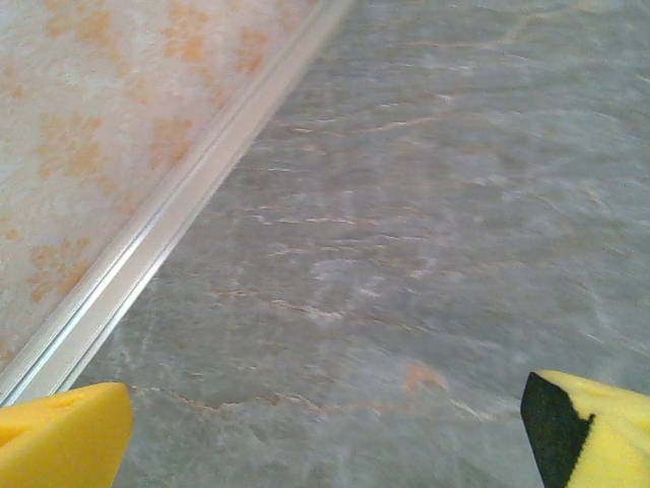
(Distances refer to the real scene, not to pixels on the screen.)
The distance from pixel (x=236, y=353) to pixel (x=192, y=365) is 25 millimeters.
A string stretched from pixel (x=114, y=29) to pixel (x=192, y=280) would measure 205 millimeters.
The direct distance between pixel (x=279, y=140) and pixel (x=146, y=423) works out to 205 millimeters.
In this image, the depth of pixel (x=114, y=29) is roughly 298 millimeters.
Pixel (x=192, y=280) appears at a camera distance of 247 millimeters.
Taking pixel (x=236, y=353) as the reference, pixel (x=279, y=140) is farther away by 88 millimeters.
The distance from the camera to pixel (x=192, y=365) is 216 millimeters.
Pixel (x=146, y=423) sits 203 millimeters from the camera.
